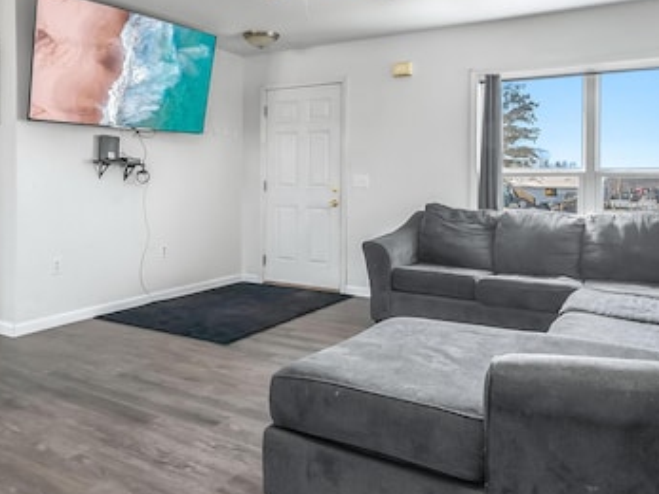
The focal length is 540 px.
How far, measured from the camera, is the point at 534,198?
4.63 metres

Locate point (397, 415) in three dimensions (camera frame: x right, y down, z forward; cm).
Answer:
(20, 47, 159)

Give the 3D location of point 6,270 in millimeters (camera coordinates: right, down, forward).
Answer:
(-2340, 156, 4071)

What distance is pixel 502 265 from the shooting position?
406 centimetres

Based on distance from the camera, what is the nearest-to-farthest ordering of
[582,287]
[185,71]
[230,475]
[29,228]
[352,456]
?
[352,456] < [230,475] < [582,287] < [29,228] < [185,71]

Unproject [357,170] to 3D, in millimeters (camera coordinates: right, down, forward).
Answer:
(288, -767, 5257)

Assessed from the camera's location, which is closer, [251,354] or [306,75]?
[251,354]

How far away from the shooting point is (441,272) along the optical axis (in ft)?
13.0

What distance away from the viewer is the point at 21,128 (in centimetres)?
393

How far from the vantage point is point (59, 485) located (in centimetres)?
214

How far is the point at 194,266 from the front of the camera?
18.1 ft

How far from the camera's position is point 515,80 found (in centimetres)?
458

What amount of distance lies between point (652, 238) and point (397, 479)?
290cm

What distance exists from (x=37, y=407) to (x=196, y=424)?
0.86 m

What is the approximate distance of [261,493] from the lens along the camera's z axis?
6.76 ft

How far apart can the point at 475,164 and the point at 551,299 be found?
1588 mm

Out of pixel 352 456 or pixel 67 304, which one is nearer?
pixel 352 456

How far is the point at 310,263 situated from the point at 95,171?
2.22 meters

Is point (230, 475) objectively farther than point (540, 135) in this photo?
No

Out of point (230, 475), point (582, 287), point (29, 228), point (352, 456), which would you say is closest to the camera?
point (352, 456)

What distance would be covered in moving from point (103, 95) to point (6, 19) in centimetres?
80

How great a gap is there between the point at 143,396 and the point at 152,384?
15 cm

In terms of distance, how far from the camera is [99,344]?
382 centimetres
